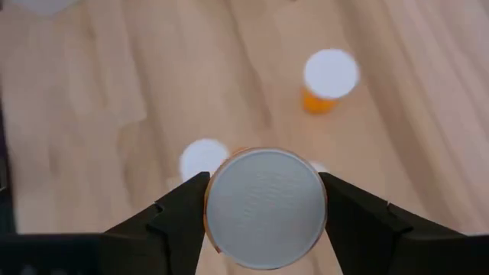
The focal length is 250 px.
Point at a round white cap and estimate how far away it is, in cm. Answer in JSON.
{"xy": [265, 210], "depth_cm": 9.1}
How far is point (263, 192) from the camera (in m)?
0.09
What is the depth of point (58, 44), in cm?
34.4
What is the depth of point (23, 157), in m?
0.31
